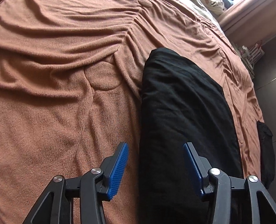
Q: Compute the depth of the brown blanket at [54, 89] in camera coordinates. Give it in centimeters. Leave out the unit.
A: 13.5
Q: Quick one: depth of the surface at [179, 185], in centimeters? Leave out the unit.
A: 11.2
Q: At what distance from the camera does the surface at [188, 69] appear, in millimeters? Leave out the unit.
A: 207
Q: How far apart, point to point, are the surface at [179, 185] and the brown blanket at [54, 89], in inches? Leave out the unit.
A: 6.7
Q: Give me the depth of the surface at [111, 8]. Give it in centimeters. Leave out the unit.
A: 25.2
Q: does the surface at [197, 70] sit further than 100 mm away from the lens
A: Yes.
